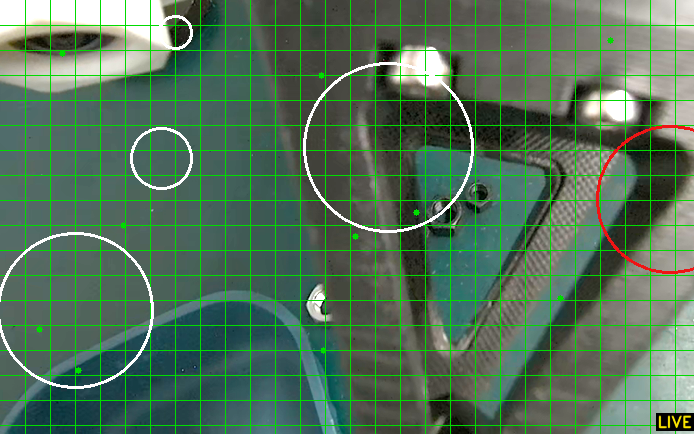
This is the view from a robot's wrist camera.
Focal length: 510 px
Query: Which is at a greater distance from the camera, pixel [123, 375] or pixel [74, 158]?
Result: pixel [74, 158]
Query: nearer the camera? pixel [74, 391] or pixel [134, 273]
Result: pixel [74, 391]
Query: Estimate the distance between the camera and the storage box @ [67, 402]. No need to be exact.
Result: 0.31 metres
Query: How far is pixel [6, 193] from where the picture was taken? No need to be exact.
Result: 0.44 metres
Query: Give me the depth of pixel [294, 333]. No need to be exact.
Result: 0.27 metres
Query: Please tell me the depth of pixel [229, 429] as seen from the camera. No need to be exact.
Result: 0.32 metres
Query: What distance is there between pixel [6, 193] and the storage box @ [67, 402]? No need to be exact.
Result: 0.20 metres
